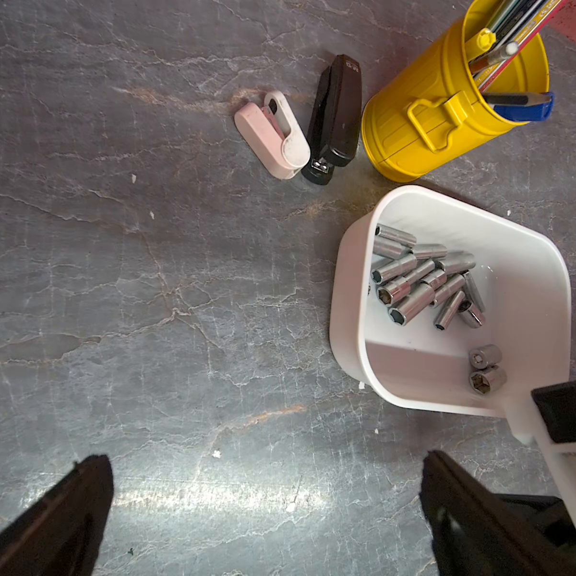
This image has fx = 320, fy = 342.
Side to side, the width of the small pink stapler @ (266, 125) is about 4 cm.
